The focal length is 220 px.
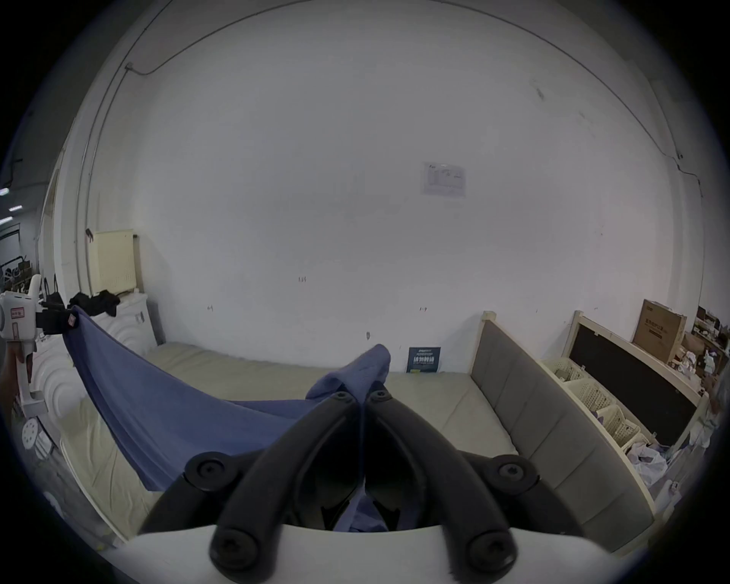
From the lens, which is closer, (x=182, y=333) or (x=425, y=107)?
(x=425, y=107)

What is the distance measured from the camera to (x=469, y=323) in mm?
1063

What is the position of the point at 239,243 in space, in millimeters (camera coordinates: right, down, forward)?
(-672, -261, 1014)

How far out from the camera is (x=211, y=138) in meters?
0.853

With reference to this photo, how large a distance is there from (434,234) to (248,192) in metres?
0.968

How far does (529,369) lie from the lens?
567 millimetres

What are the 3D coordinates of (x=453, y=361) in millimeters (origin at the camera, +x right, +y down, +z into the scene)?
(499, 393, 1124)

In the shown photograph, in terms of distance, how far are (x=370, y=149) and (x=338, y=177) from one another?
0.206 meters

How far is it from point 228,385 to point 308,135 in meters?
1.282

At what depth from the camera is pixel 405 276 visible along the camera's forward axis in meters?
1.021

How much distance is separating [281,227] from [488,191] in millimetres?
1050

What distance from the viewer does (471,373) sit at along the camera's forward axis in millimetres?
1031

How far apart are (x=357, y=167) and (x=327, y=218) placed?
282 mm

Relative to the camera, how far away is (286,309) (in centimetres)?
108.9

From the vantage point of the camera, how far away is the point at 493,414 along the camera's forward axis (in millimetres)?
683

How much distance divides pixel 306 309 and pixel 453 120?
124.6 cm

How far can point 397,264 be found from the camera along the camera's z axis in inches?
39.70

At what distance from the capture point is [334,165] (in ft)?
2.960

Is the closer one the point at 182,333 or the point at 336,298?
the point at 336,298

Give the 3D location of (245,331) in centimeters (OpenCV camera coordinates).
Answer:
(-70.9, 23.0, 113.6)
